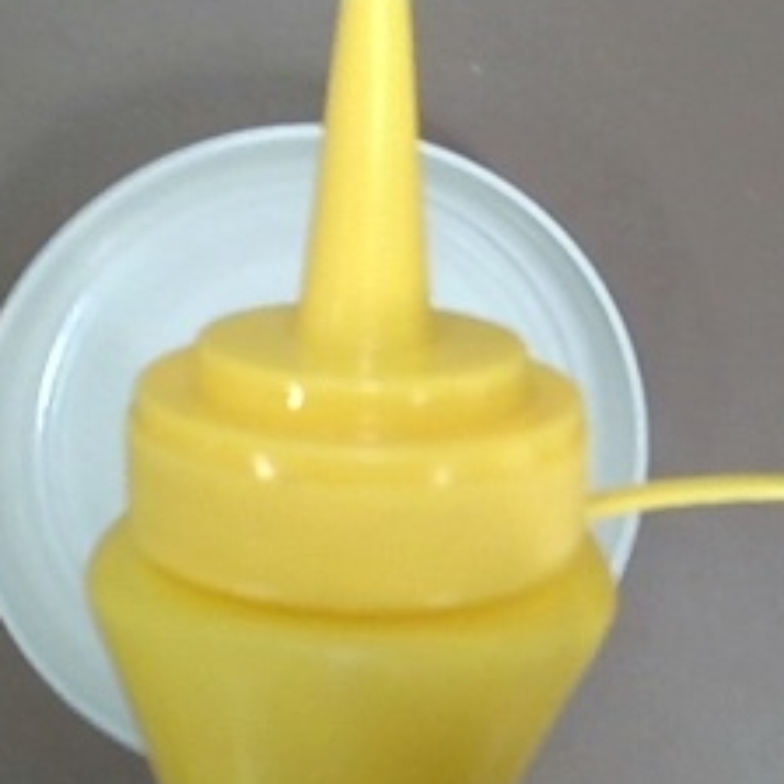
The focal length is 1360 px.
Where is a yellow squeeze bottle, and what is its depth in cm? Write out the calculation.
Pixel: (351, 582)
Edges: (125, 518), (556, 712)
Size in pixels = sqrt((556 - 125)**2 + (712 - 518)**2) = 473 px
Actual size ~ 3.7 cm
Distance from the camera = focal length * actual size / size in pixels = 1360 * 3.7 / 473 = 10.6 cm
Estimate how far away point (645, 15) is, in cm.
40.8
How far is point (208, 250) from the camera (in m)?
0.380
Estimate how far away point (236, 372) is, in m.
0.103
